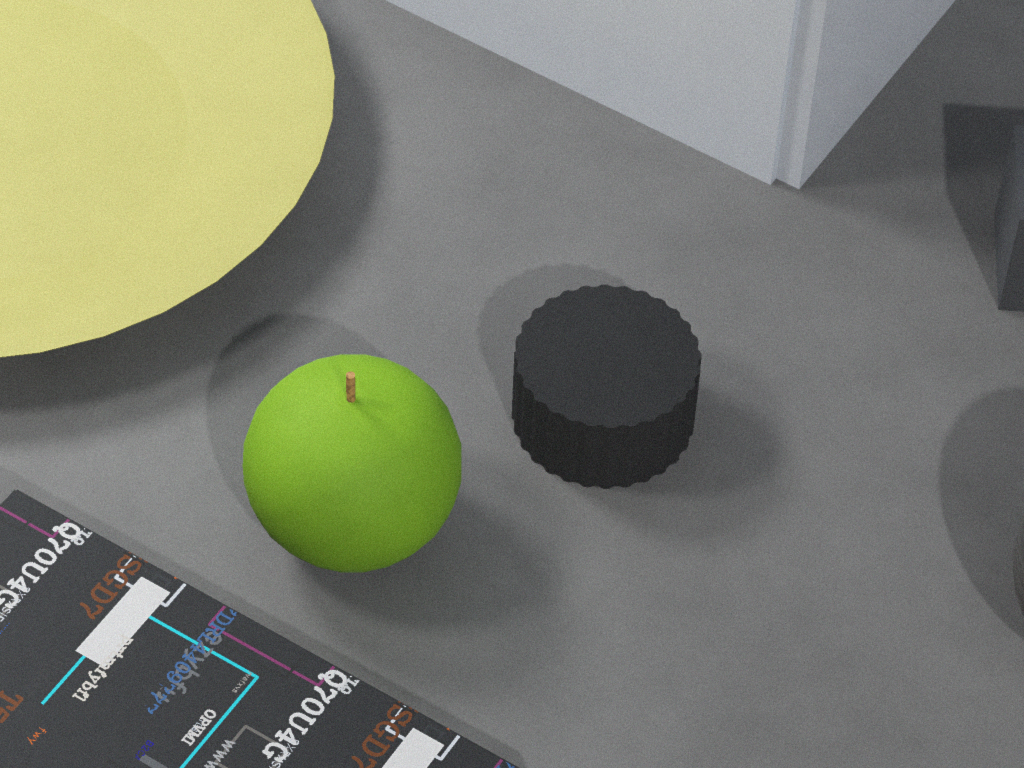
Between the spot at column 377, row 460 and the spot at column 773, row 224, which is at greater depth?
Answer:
The spot at column 773, row 224
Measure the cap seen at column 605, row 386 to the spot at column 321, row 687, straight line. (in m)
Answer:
0.128 metres
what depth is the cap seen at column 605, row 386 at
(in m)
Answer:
0.835 metres
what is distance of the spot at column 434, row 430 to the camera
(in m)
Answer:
0.799 metres
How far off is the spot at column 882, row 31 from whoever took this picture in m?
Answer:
0.925 metres
